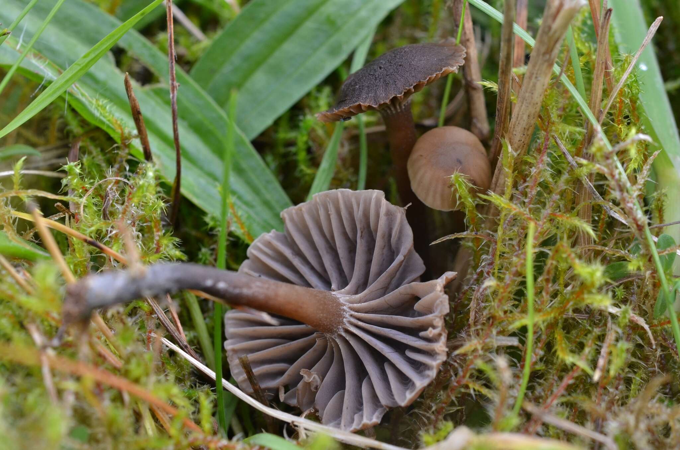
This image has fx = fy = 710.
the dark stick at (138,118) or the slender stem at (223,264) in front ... slender stem
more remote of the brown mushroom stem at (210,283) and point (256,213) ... point (256,213)
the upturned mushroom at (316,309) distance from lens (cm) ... 9
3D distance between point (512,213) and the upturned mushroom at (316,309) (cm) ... 3
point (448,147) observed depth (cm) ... 9
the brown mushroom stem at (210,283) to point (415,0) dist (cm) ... 8
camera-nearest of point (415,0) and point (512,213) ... point (512,213)
